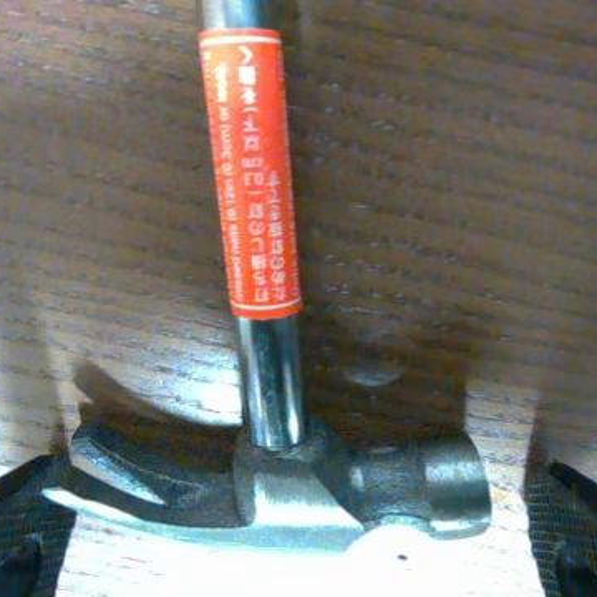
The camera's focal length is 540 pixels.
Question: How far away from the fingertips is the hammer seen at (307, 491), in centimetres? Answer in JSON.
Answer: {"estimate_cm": 1.7}

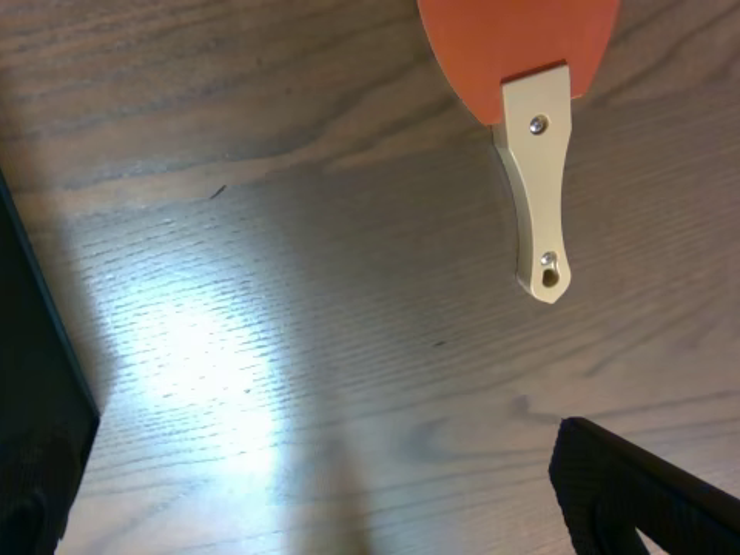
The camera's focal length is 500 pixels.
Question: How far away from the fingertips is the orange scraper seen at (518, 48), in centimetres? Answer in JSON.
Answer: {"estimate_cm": 21.7}

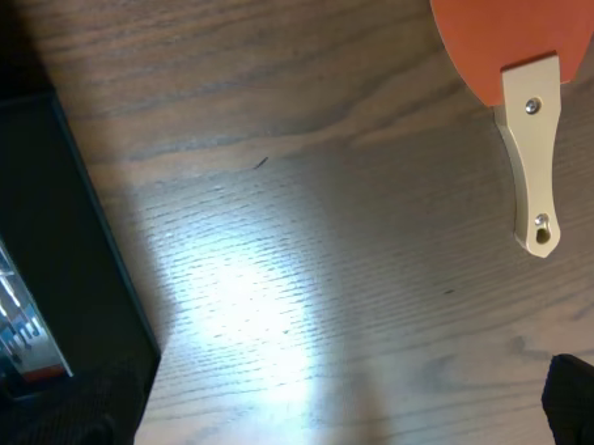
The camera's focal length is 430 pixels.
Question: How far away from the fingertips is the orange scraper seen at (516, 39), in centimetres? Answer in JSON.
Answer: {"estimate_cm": 21.6}

